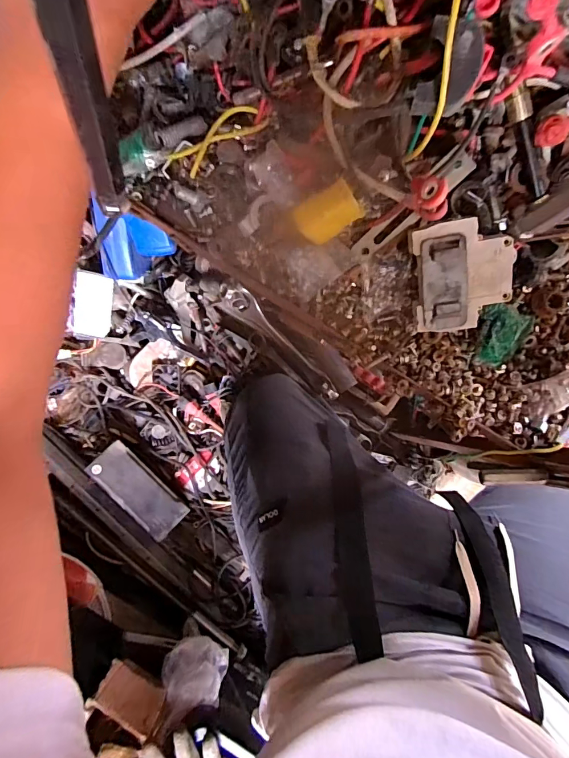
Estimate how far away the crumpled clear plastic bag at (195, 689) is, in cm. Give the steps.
Edges: (182, 639), (181, 723)
Actual span: about 11.2 cm
Span in the image = sqrt((182 - 181)^2 + (723 - 639)^2) = 84 px
Focal length: about 410 px
Depth = focal length * actual span / span in the image = 410 * 11.2 / 84 = 54.7 cm
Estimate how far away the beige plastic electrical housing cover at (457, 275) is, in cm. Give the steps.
Edges: (463, 218), (463, 329)
Actual span: about 7.8 cm
Span in the image = 329 - 218 = 111 px
Depth = focal length * actual span / span in the image = 410 * 7.8 / 111 = 28.8 cm
